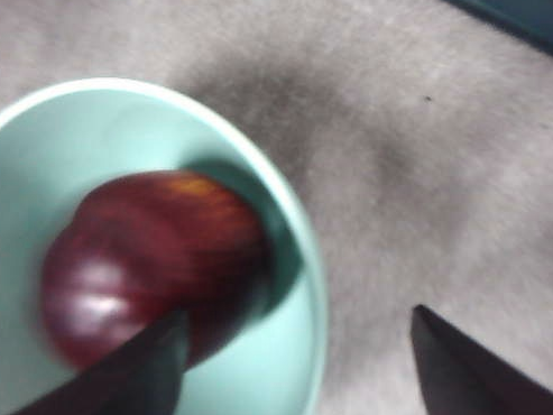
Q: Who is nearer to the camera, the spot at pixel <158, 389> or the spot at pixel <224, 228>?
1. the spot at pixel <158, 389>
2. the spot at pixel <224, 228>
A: 1
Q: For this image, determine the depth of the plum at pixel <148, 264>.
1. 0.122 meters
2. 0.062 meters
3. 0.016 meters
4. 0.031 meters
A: 1
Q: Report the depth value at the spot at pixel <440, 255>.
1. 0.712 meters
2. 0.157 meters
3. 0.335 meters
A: 2
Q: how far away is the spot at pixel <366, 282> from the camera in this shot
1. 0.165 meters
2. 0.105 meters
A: 1
